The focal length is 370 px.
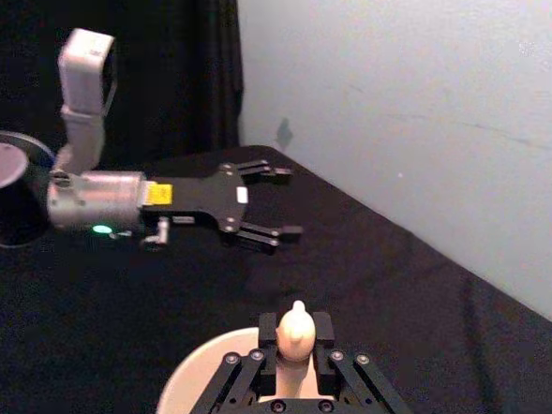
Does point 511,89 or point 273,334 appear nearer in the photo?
point 273,334

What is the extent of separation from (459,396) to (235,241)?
23.7 centimetres

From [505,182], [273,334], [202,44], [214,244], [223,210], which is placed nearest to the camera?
[273,334]

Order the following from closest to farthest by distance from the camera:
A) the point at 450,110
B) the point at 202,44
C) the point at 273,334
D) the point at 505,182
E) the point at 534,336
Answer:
the point at 273,334 < the point at 534,336 < the point at 505,182 < the point at 450,110 < the point at 202,44

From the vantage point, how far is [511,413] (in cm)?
30.3

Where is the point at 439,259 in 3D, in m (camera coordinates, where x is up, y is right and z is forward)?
(-0.070, 0.215, 0.484)

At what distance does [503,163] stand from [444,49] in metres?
0.15

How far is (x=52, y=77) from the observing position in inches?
30.28

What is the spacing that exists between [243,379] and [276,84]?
74.0cm

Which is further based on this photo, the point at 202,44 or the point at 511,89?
the point at 202,44

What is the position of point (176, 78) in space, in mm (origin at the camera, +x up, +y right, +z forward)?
(311, -240, 888)

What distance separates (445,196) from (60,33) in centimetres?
78.9

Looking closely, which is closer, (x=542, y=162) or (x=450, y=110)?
(x=542, y=162)

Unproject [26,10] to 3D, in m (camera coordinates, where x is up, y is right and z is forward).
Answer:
(0.379, -0.481, 0.708)

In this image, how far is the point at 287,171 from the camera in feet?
1.27

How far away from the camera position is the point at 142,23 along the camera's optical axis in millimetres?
808

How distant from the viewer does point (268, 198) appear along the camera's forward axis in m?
0.64

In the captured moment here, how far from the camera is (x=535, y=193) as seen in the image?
385mm

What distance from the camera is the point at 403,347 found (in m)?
0.36

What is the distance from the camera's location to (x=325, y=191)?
2.172 ft

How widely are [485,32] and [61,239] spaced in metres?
0.58

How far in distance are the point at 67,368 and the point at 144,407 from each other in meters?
0.09

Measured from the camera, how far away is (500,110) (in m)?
0.40
